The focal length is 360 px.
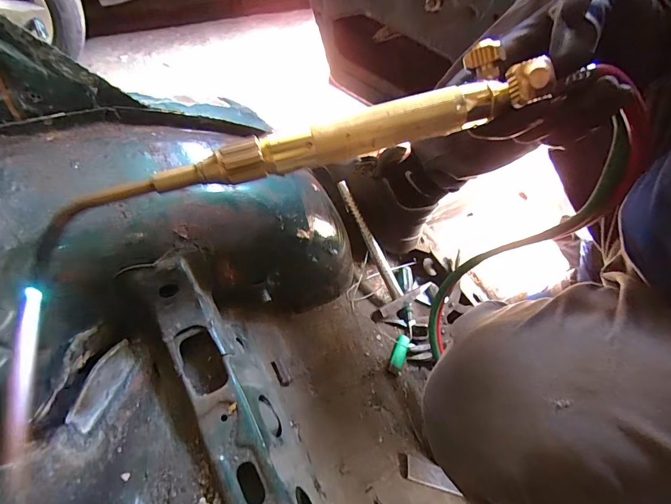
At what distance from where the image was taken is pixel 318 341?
0.62m

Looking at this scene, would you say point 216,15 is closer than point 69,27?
No

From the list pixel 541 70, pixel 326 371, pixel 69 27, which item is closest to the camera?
pixel 541 70

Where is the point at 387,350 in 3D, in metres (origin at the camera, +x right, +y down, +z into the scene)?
(0.099, 0.188, 0.690)

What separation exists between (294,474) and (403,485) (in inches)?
9.06

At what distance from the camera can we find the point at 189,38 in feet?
6.02

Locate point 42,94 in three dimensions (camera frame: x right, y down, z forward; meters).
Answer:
(-0.239, -0.129, 0.295)

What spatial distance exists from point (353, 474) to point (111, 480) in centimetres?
29.9

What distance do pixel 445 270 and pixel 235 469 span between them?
1.830 ft

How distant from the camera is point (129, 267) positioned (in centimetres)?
32.9

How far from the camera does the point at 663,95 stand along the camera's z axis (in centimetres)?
28.9

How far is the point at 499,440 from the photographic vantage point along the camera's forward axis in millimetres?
200

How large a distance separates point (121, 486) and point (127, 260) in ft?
0.68

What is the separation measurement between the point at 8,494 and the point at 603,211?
61.3 centimetres

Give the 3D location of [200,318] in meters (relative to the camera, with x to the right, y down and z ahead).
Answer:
(-0.147, 0.072, 0.392)

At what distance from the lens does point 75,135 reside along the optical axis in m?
0.33

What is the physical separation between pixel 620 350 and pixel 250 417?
0.32 m

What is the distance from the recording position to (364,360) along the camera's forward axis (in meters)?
0.66

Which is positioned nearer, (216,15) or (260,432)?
(260,432)

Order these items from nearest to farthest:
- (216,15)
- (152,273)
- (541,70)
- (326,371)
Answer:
(541,70), (152,273), (326,371), (216,15)

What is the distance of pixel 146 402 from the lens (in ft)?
1.23

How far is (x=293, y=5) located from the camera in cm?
211.2
